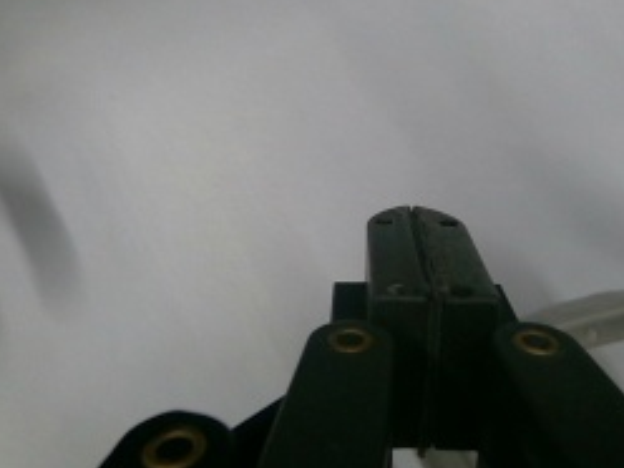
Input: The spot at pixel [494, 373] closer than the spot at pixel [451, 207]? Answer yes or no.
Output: yes
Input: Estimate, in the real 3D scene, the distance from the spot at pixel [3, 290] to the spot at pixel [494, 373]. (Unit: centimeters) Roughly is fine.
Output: ~14cm
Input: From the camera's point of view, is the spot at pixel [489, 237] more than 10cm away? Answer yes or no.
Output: yes
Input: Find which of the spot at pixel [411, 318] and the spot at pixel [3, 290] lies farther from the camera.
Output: the spot at pixel [3, 290]
